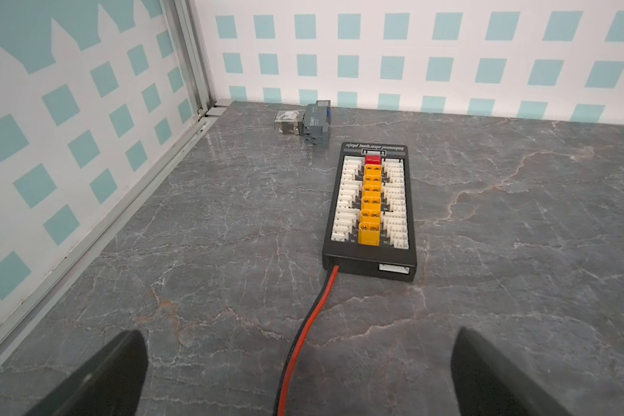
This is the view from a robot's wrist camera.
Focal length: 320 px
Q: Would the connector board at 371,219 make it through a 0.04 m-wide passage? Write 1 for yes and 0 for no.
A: 0
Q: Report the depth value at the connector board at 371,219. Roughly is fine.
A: Approximately 0.25 m.
